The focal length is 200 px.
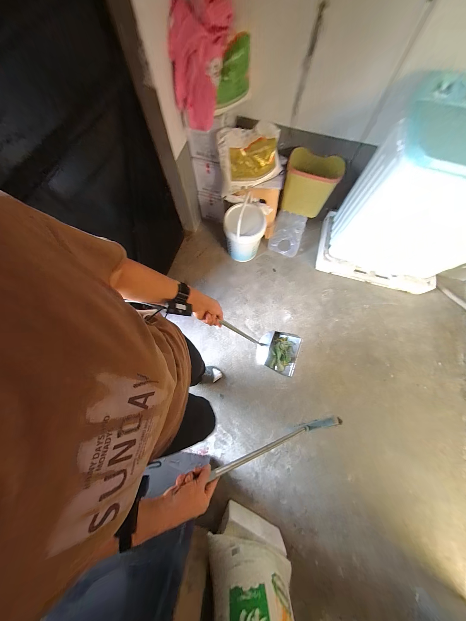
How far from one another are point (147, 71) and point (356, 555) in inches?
106.10

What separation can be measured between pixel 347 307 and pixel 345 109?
1.278 metres

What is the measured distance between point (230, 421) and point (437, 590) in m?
1.406

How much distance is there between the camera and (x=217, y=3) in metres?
0.823

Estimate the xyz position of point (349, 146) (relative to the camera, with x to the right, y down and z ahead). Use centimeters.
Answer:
(74.2, -104.6, 128.8)

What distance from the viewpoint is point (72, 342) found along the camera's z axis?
0.679ft

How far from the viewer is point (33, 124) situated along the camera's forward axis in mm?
612

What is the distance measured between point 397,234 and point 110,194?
6.132 feet

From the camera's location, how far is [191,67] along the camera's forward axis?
2.943ft

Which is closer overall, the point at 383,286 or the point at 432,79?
the point at 432,79

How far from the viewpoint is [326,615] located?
1132mm

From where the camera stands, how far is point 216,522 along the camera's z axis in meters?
1.183

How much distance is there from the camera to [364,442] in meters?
1.336

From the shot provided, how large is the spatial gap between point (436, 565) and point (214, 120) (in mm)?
2803

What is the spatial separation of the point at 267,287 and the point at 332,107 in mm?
1178

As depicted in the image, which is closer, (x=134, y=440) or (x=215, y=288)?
(x=134, y=440)

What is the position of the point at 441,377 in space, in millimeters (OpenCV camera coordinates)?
(1551, 498, 1505)

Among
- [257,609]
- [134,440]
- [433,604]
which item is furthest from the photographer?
[433,604]

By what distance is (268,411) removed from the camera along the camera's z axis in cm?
140.0

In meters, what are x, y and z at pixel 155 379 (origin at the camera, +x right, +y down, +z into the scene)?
(-0.112, 0.099, 0.290)

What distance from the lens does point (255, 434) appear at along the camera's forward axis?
4.493 feet

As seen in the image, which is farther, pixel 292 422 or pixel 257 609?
pixel 292 422

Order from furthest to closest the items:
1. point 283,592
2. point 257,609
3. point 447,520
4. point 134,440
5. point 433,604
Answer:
1. point 447,520
2. point 433,604
3. point 283,592
4. point 257,609
5. point 134,440
